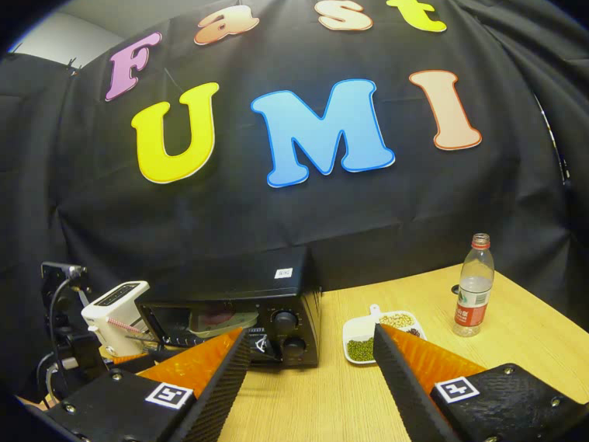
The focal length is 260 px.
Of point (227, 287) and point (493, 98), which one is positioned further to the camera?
point (493, 98)

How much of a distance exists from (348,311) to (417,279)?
0.233 m

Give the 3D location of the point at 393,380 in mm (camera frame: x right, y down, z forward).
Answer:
(47, 86, 89)

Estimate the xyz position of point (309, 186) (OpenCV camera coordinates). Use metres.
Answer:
(0.036, -0.097, 0.613)

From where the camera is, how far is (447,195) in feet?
1.884

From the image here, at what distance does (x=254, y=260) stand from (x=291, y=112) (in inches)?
16.57

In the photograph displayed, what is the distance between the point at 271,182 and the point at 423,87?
521 mm

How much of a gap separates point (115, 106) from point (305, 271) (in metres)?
0.875

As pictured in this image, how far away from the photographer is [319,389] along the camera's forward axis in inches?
12.35

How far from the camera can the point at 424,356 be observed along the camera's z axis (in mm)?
88

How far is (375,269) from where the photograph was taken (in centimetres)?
64.0

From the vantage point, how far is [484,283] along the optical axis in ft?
0.971

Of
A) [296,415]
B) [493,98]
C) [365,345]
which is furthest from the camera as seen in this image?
[493,98]

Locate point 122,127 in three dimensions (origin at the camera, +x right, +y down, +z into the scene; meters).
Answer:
(-0.572, -0.356, 0.624)

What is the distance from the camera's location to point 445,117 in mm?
536

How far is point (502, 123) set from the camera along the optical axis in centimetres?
50.7

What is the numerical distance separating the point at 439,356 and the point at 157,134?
80.3 cm

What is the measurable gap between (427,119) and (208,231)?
699 mm

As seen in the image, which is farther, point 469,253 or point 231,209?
point 231,209

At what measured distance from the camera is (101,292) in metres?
0.718

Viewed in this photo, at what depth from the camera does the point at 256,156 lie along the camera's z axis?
2.013 ft

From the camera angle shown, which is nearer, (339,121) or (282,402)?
(282,402)

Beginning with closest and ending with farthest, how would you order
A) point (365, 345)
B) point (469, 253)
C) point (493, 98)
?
point (469, 253) < point (365, 345) < point (493, 98)
